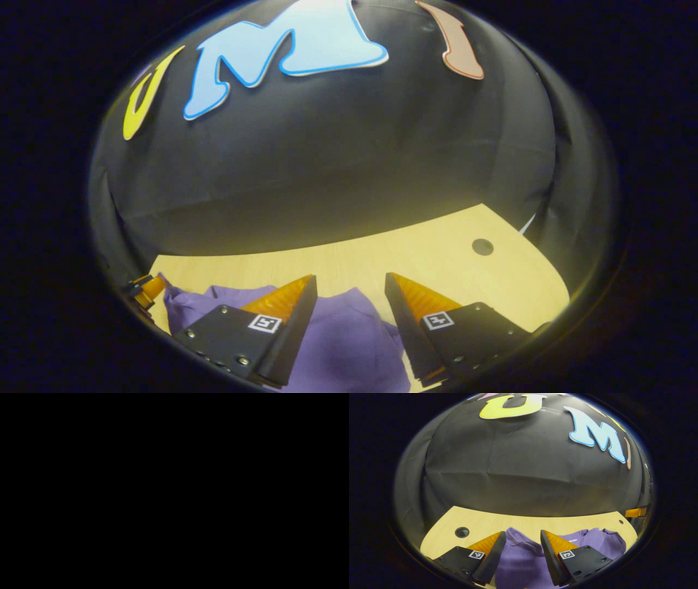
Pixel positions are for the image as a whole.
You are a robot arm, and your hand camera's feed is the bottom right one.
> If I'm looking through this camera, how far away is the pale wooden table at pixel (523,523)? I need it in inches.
Depth: 12.4 in.
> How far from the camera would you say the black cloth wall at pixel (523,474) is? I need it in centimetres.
29.9 cm, roughly.
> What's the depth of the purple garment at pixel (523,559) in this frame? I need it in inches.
6.4 in or so.
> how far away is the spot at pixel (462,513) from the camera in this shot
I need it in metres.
The depth is 0.298 m.
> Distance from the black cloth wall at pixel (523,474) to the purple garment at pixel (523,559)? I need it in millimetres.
approx 298 mm
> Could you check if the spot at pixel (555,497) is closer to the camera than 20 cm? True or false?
False
